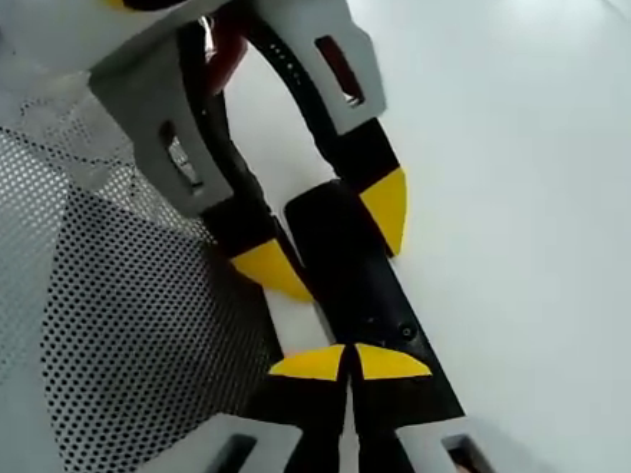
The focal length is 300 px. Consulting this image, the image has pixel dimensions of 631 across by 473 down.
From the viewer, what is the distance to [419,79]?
7.59 inches

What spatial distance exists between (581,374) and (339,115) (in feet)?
0.62

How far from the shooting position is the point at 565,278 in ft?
0.42

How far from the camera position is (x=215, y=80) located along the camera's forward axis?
10.3cm

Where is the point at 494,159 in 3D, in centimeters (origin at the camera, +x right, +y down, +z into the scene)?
(11.1, -4.7, 16.0)

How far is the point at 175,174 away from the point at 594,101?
0.989 ft

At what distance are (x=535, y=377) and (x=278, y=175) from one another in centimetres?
19.6

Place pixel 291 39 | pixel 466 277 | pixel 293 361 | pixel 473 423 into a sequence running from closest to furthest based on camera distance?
pixel 473 423 → pixel 291 39 → pixel 293 361 → pixel 466 277

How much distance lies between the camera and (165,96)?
0.08m

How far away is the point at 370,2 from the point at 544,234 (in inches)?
10.97

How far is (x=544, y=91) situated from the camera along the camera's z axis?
166 mm

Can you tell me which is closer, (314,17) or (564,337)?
(314,17)

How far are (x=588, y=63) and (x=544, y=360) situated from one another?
0.28m

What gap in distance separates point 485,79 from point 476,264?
0.15 meters

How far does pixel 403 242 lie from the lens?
15.8 cm

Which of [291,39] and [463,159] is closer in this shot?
[291,39]

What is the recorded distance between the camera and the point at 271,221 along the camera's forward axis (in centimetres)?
13.3

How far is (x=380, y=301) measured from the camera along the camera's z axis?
5.91 inches

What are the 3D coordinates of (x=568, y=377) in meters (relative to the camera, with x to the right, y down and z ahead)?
(0.135, 0.084, 0.109)

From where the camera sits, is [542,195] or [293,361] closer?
[293,361]

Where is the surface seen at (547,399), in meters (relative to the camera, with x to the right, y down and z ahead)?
(0.120, 0.093, 0.110)

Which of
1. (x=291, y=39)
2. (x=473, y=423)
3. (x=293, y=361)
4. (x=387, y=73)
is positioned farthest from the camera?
(x=387, y=73)

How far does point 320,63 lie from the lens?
0.09 m
